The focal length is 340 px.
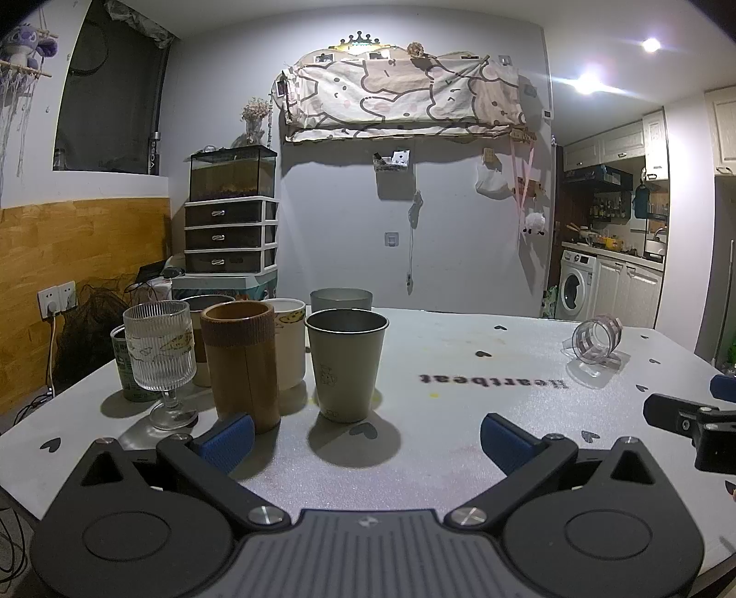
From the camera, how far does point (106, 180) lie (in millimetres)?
875

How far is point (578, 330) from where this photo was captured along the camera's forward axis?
521 mm

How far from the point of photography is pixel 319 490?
0.249 meters

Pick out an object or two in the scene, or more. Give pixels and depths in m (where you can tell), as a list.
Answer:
- white cup (288, 343): 0.375 m
- grey cup (341, 299): 0.369 m
- ribbed stem glass (161, 359)
- metal cup (346, 368): 0.313 m
- brown tumbler (242, 366): 0.284 m

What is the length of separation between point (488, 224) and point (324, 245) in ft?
2.116

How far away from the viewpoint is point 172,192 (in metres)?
1.254

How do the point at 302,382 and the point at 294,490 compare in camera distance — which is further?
the point at 302,382

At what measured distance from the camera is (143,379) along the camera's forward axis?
0.274m

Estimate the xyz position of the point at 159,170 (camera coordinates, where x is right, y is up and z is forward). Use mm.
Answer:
(-943, 752, 1217)

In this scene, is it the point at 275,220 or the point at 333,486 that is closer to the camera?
the point at 333,486

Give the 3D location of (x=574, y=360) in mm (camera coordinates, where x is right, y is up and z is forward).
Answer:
(349, -41, 503)

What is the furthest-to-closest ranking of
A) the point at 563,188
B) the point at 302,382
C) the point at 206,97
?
the point at 563,188 → the point at 206,97 → the point at 302,382

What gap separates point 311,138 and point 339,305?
1.056 meters

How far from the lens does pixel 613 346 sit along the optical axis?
1.548 feet

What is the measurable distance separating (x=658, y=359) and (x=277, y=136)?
142.4 cm

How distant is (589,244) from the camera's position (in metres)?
2.540

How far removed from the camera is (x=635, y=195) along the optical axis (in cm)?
213.0

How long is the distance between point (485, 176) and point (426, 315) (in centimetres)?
77.7
